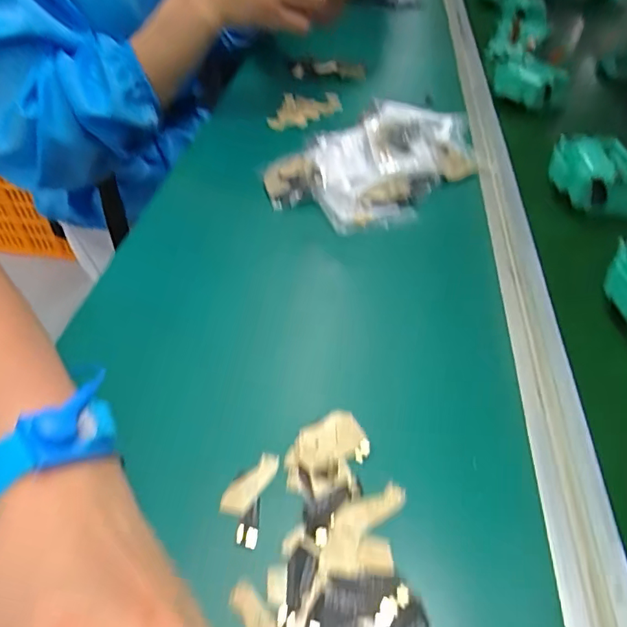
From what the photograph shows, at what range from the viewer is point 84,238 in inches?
28.76

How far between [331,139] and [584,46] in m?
0.860

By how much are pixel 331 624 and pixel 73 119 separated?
1.731 ft

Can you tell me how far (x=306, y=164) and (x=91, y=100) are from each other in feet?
0.798

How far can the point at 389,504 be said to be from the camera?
0.257 metres

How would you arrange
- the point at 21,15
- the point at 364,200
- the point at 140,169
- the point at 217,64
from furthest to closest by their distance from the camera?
1. the point at 217,64
2. the point at 140,169
3. the point at 21,15
4. the point at 364,200

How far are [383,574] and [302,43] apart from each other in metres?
0.686

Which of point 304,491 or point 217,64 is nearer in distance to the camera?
point 304,491

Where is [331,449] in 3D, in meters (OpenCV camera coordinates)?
(0.010, 0.077, 0.277)

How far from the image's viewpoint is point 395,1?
953 mm

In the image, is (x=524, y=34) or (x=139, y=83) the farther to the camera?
(x=524, y=34)

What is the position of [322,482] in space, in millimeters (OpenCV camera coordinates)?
(5, 91, 264)

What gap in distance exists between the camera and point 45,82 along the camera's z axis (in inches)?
20.07

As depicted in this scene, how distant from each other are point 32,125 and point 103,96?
0.258 feet

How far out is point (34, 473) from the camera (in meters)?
0.192

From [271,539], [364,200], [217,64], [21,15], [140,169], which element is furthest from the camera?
[217,64]

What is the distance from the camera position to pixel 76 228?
0.729 metres

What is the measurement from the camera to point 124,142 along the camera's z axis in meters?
0.544

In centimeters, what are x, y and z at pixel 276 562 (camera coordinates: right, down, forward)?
(-1.8, 12.1, 23.7)

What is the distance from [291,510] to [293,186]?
0.309 metres

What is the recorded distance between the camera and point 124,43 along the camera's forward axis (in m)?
0.528

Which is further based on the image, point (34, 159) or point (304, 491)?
point (34, 159)

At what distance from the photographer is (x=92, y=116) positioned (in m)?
0.511
